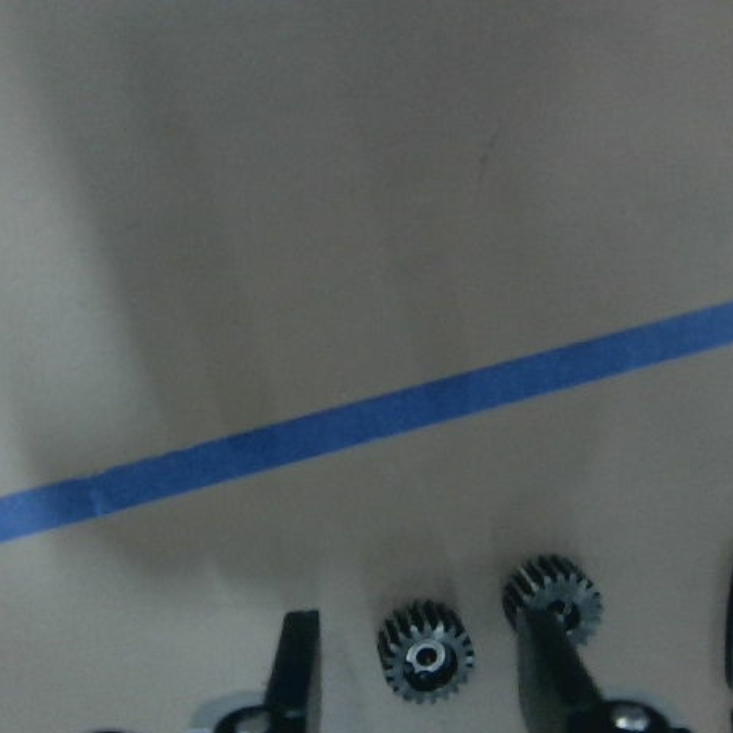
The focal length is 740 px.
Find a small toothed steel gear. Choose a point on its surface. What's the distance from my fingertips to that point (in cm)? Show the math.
Where the fingertips would meet: at (418, 653), depth ≈ 16.0 cm
Small toothed steel gear: at (426, 652), depth ≈ 17.9 cm
Forward = object depth − fingertip depth = 17.9 − 16.0 = 1.9 cm
Right of the fingertips ≈ 0.3 cm
Down from the fingertips ≈ 0.6 cm
Total distance = √(forward² + right² + down²) = √(1.9² + 0.3² + 0.6²) = 2.0 cm
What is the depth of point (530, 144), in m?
0.161
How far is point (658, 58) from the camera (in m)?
0.161
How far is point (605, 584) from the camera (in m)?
0.186
